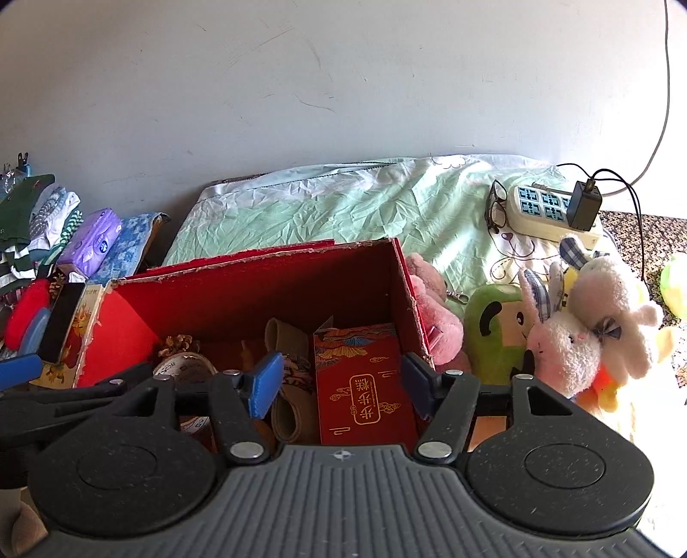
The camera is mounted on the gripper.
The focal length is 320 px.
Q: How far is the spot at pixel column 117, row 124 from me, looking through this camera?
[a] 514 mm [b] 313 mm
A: [a]
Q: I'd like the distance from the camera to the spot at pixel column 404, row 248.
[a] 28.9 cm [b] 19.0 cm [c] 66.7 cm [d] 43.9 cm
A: [d]
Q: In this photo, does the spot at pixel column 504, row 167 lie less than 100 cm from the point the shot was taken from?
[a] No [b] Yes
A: [b]
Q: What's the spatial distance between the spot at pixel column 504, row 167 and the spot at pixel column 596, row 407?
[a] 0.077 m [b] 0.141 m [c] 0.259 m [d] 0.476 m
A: [d]
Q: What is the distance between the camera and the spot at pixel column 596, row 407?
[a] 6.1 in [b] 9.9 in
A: [b]
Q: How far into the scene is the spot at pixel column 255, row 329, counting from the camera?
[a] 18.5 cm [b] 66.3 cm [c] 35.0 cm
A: [c]
